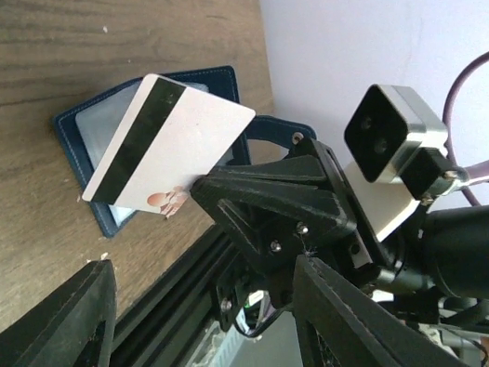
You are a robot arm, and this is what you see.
Robot, how far forward along the approach axis is the blue wallet at (270,129) from your fingertips? Use inches. A rough figure will do. Just the number.
7
Is the gripper lined up with the blue wallet at (270,129) to within 1.1 inches?
No
